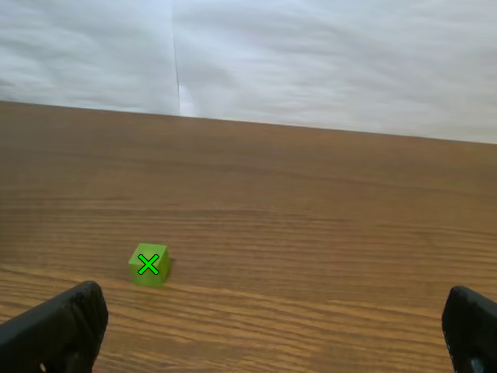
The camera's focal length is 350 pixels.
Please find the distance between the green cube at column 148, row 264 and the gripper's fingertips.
237 mm
